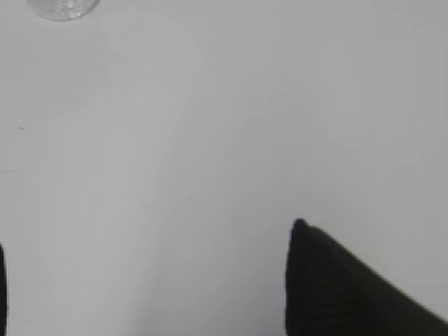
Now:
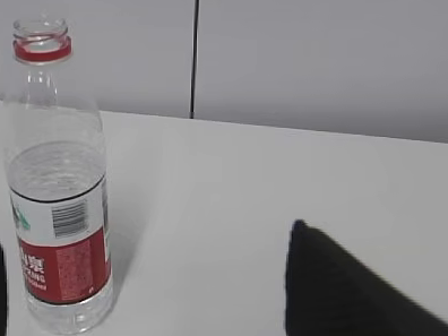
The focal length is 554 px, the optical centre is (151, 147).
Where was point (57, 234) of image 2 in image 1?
out of view
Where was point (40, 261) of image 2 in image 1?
out of view
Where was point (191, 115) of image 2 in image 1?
out of view
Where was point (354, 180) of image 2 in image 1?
out of view
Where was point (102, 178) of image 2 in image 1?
out of view
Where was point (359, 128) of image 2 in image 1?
out of view
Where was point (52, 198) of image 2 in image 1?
out of view
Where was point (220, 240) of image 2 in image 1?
out of view
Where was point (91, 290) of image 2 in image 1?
out of view
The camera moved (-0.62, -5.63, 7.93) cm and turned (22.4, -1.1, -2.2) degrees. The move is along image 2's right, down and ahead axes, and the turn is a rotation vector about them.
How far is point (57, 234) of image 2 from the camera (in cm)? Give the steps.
Match in image 1: out of view, so can't triangulate
Depth: about 34.3 cm
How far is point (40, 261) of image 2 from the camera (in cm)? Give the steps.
Match in image 1: out of view, so can't triangulate
Depth: about 35.8 cm
